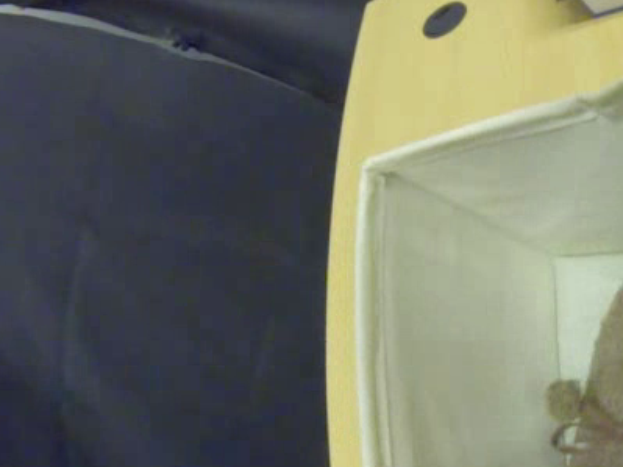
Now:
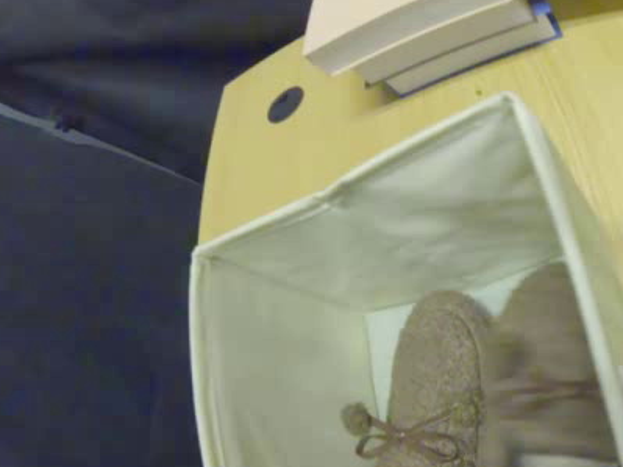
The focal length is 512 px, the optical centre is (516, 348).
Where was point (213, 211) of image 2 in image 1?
[358, 131]
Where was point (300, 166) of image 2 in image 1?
[466, 86]
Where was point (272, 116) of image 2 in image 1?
[428, 31]
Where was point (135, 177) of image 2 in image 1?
[259, 97]
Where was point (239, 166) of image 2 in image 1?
[387, 85]
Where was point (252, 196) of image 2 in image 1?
[407, 116]
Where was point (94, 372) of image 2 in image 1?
[202, 299]
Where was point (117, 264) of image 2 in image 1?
[238, 187]
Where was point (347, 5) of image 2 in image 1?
out of view
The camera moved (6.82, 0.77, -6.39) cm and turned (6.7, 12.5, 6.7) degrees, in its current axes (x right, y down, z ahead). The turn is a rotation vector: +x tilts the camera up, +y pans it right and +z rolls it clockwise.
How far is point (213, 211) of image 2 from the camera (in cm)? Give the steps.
In image 1: (358, 131)
Lens distortion: too large to triangulate
Depth by eye ~ 52.8 cm
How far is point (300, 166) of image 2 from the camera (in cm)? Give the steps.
In image 1: (466, 86)
Lens distortion: too large to triangulate
Depth by eye ~ 47.7 cm
